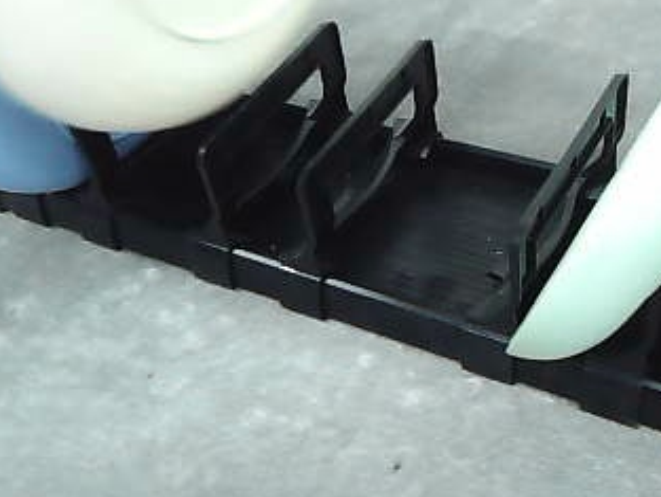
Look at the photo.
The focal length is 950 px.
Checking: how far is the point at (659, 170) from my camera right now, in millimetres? about 238 mm
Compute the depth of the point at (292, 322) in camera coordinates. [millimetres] about 426 mm
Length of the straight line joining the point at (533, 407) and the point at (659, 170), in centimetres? about 15.2 cm
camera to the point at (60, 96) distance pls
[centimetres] about 29.8 cm
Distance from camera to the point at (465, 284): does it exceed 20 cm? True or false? true
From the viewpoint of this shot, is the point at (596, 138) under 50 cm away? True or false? true
